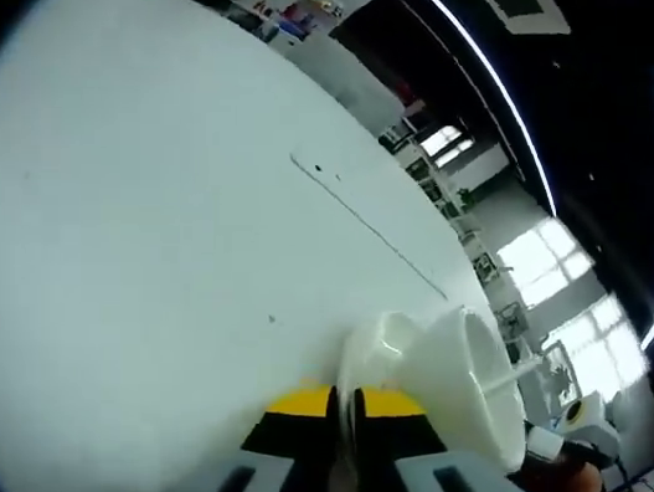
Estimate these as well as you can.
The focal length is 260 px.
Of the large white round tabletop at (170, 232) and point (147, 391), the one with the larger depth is the large white round tabletop at (170, 232).
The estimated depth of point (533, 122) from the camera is 2.691 metres.
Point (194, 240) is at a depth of 0.118 metres.
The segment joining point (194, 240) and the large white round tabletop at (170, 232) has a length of 0.013 metres.
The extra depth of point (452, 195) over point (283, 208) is 3.922 metres.
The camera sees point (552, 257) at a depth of 3.549 metres.
